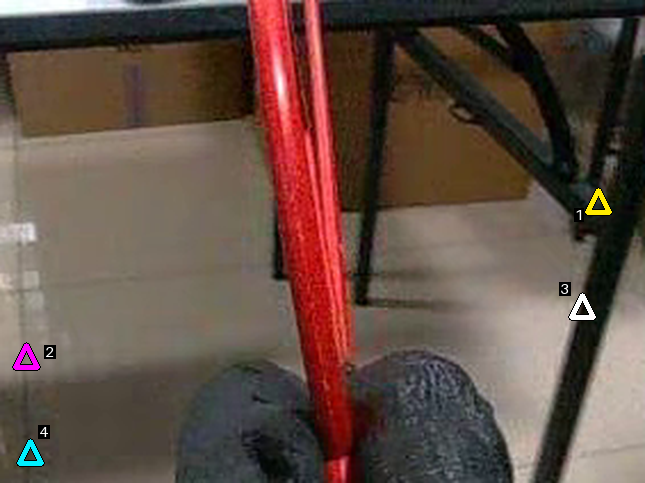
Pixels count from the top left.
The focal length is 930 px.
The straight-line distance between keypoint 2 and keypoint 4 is 7.7 in.
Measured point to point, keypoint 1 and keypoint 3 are 3.7 in apart.
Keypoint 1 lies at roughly 33.0 in from the camera.
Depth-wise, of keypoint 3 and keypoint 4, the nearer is keypoint 3.
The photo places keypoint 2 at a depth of 51.6 in.
